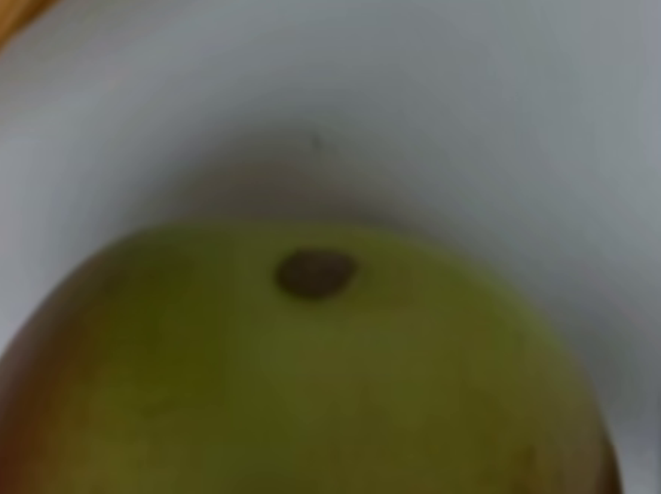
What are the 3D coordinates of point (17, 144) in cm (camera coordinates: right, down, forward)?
(-4.9, -1.6, 14.0)

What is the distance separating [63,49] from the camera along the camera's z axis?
0.444 feet

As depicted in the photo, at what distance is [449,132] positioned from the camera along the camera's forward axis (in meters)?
0.13

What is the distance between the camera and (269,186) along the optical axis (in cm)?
13.4

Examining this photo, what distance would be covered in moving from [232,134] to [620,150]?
0.180 feet

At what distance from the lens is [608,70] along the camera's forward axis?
12.3 cm

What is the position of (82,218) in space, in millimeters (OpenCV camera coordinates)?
(-39, -4, 140)

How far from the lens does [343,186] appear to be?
13.2 cm

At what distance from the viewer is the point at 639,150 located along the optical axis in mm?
124

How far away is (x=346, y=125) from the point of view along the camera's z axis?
5.13 inches

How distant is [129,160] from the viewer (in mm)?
137

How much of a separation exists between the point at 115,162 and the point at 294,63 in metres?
0.03

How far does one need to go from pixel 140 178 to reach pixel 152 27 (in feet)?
0.07

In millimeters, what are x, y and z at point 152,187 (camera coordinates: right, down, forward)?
(-28, -9, 137)

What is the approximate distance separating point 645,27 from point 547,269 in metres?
0.04

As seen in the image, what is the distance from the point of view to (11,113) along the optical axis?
13.9 cm
